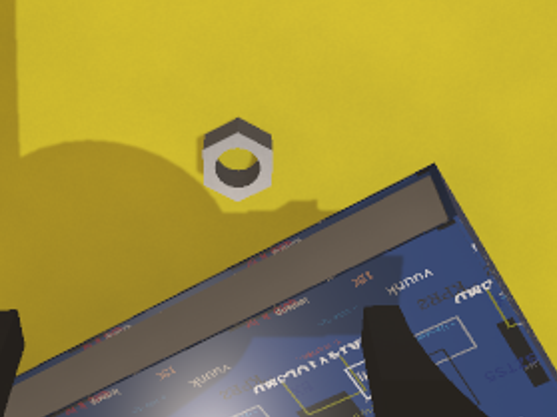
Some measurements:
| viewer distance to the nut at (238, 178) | 7.4 inches |
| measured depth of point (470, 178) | 7.7 inches |
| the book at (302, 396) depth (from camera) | 7.8 inches |
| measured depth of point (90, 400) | 7.8 inches |
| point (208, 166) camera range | 7.2 inches |
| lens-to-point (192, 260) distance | 8.1 inches |
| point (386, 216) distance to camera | 7.5 inches |
